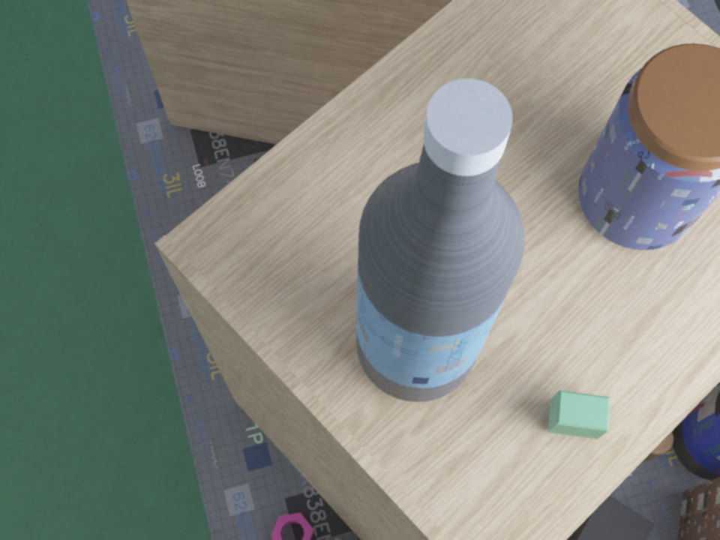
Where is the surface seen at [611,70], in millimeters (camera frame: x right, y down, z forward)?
(174, -138, 706)

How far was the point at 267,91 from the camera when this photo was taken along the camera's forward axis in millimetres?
1102

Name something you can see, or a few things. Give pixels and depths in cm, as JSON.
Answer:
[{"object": "block", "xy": [579, 415], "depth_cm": 59.7}]

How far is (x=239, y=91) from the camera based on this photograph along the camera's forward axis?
1.116 metres

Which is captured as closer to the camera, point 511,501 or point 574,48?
point 511,501

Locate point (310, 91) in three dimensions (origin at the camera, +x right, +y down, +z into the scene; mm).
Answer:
(-52, -190, 1082)

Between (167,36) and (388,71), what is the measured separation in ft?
1.335

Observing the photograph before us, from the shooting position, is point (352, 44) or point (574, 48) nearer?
point (574, 48)

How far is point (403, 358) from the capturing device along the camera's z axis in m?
0.534

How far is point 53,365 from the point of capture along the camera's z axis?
176.0 centimetres

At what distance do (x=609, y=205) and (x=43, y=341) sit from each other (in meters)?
1.358

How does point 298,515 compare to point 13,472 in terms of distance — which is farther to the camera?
point 13,472

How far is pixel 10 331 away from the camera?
1.779m

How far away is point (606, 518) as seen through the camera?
1.027 m

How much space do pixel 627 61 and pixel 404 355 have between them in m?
0.308

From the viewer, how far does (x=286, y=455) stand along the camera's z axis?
1.075 m

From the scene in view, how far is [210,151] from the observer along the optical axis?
1.222 meters

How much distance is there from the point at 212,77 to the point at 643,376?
633 millimetres
